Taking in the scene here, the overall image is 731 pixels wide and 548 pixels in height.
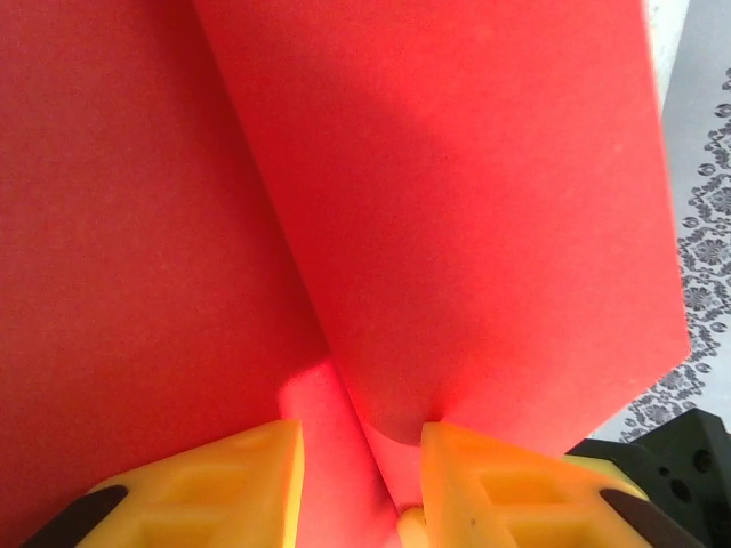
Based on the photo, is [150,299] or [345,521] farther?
[345,521]

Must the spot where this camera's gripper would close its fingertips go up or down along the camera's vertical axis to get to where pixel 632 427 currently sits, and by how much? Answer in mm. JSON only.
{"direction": "down", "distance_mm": 181}

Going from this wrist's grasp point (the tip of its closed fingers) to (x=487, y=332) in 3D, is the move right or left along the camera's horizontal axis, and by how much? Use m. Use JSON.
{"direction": "right", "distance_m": 0.023}

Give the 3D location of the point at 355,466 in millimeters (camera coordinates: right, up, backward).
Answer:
(-1, -43, -103)

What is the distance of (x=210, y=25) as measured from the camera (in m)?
0.061

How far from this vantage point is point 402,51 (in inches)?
2.44

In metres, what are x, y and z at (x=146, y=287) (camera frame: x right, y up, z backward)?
(-0.029, -0.001, -0.062)

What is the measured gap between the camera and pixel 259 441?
0.259 ft

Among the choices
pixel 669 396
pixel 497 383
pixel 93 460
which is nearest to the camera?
pixel 93 460

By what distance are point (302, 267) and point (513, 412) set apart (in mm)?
54

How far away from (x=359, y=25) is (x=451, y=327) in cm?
5.1

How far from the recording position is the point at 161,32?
0.057 meters

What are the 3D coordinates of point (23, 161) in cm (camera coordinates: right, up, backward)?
(-3.7, 1.3, -4.9)

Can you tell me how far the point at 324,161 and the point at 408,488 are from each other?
0.261 feet

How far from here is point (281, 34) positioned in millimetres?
61

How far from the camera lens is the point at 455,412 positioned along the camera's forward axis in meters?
0.092

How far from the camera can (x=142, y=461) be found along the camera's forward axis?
2.67 inches

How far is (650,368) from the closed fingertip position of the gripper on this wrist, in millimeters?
66

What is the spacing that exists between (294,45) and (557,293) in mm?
61

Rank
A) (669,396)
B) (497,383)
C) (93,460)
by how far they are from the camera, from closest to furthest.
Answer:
(93,460), (497,383), (669,396)

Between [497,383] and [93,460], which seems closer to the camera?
[93,460]

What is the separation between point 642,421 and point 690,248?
263 millimetres

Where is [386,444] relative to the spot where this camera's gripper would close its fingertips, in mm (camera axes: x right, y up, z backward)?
(6, -3, -6)

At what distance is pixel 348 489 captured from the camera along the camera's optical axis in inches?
4.05

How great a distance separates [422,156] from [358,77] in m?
0.015

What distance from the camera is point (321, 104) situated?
0.214 ft

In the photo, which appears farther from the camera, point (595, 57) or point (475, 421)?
point (475, 421)
